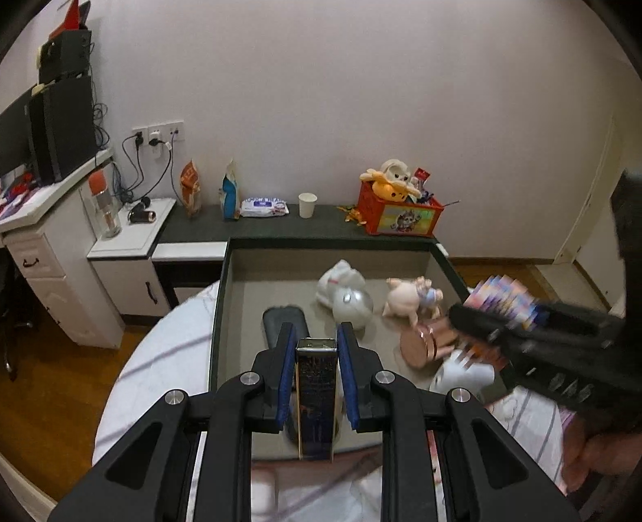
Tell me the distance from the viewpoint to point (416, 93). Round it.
approx. 86 centimetres

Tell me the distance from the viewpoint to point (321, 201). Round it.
approx. 115 centimetres

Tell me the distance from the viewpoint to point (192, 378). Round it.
approx. 20 centimetres

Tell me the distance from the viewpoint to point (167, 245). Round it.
approx. 79 centimetres

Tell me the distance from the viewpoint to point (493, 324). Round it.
approx. 11 centimetres

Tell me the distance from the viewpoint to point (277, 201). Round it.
approx. 106 centimetres

